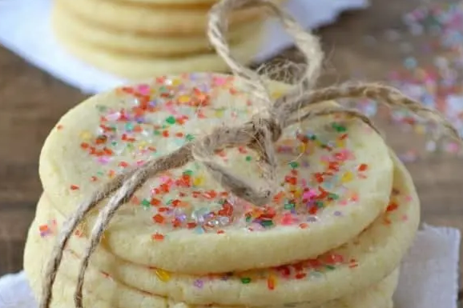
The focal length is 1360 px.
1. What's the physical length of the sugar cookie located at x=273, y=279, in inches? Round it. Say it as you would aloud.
three inches
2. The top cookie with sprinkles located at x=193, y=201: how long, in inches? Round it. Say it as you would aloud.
three inches
